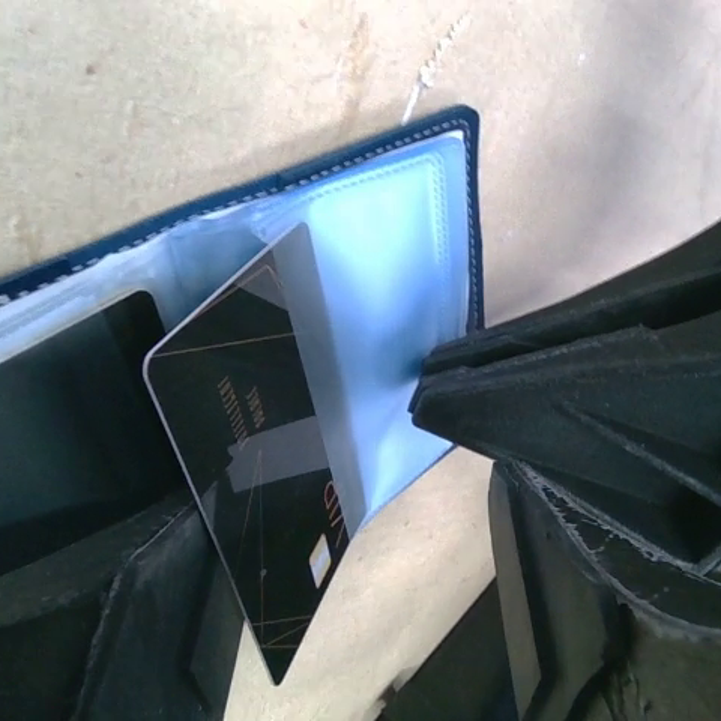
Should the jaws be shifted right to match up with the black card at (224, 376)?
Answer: nope
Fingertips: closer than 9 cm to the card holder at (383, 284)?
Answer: yep
